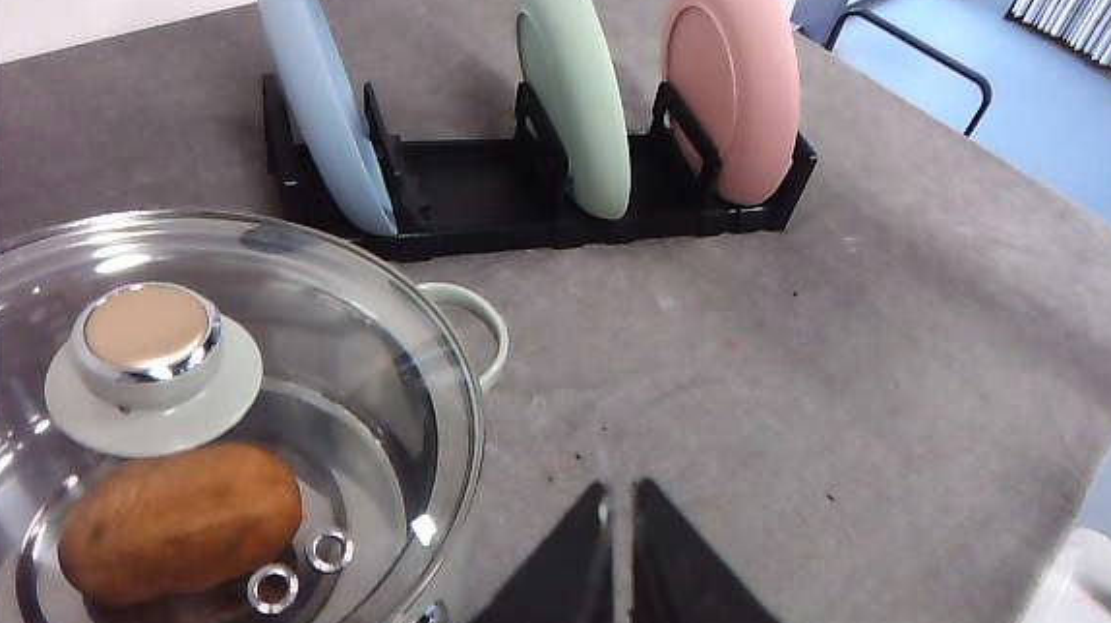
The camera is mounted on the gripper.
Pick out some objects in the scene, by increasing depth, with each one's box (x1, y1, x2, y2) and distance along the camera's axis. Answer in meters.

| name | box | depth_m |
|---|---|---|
| sweet potato | [58, 441, 302, 606] | 0.364 |
| black dish rack | [263, 74, 817, 261] | 0.686 |

